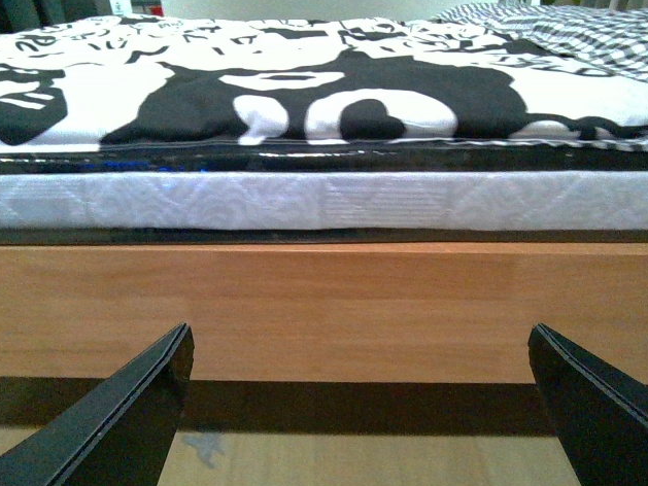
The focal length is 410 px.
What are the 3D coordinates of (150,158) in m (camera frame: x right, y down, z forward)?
(-0.124, -0.061, 0.293)

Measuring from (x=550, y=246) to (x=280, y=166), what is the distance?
0.703 feet

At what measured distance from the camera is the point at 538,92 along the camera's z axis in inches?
12.57

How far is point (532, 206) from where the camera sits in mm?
306

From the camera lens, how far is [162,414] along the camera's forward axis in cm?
8.1

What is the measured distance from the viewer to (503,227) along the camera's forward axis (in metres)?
0.31

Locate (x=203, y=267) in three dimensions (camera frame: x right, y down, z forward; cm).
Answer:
(-9.3, 1.9, 31.7)

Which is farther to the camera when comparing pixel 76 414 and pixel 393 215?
pixel 393 215

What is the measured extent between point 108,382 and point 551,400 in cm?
9.2

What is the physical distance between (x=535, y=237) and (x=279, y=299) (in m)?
0.21

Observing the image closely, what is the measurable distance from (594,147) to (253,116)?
24.4 centimetres

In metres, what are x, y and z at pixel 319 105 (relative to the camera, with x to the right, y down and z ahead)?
(-0.003, -0.102, 0.304)

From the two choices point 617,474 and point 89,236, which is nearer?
point 617,474

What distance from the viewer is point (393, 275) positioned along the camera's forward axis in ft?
1.04

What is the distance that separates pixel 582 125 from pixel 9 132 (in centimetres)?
41.1

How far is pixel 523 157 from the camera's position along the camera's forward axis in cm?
29.1

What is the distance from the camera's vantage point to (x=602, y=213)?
30.7 cm

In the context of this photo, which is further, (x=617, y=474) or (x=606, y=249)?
(x=606, y=249)

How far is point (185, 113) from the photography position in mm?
309

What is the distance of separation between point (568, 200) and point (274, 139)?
0.22 meters

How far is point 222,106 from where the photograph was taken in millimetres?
308
